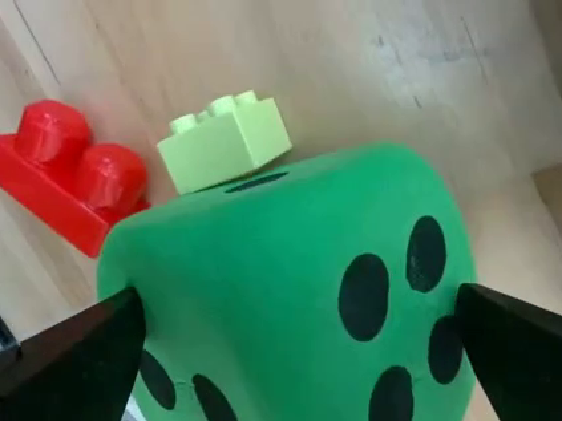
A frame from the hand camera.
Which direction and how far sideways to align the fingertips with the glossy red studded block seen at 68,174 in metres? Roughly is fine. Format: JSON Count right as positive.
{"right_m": -0.09}
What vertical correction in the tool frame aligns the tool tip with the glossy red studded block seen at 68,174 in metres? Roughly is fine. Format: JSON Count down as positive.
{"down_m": -0.02}
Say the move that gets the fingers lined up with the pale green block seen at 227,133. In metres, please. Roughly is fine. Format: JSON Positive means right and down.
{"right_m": -0.02, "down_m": -0.04}
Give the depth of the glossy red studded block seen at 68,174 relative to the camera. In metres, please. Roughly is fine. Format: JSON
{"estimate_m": 0.16}
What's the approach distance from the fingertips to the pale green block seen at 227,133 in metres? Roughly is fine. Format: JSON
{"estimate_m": 0.03}
